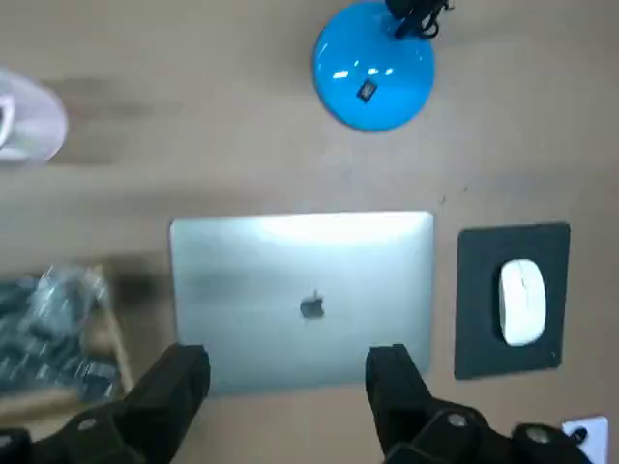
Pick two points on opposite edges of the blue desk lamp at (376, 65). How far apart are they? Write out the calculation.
Physical span ~ 13.7 cm
Opposite edges: (313, 65), (433, 65)
Span in pixels = 433 - 313 = 120 px
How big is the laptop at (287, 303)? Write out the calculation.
Physical span ~ 30.7 cm
Opposite edges: (176, 307), (432, 298)
Span in pixels = sqrt((432 - 176)**2 + (307 - 298)**2) = 256 px
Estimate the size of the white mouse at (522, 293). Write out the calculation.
Physical span ~ 11.4 cm
Opposite edges: (522, 259), (522, 345)
Span in pixels = 345 - 259 = 86 px
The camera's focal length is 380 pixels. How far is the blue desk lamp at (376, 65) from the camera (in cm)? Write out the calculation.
Depth = focal length * physical span / span in pixels = 380 * 13.7 / 120 = 43.4 cm
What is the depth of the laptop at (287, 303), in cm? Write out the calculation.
Depth = focal length * physical span / span in pixels = 380 * 30.7 / 256 = 45.6 cm
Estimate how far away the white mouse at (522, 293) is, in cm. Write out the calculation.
Depth = focal length * physical span / span in pixels = 380 * 11.4 / 86 = 50.4 cm
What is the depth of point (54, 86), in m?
0.369
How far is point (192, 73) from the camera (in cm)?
38.9
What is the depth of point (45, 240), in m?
0.388
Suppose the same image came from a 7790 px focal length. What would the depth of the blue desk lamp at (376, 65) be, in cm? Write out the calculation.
Depth = focal length * physical span / span in pixels = 7790 * 13.7 / 120 = 889.4 cm
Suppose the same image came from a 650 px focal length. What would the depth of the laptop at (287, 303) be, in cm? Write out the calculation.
Depth = focal length * physical span / span in pixels = 650 * 30.7 / 256 = 77.9 cm
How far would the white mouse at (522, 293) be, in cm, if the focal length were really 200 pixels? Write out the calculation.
Depth = focal length * physical span / span in pixels = 200 * 11.4 / 86 = 26.5 cm
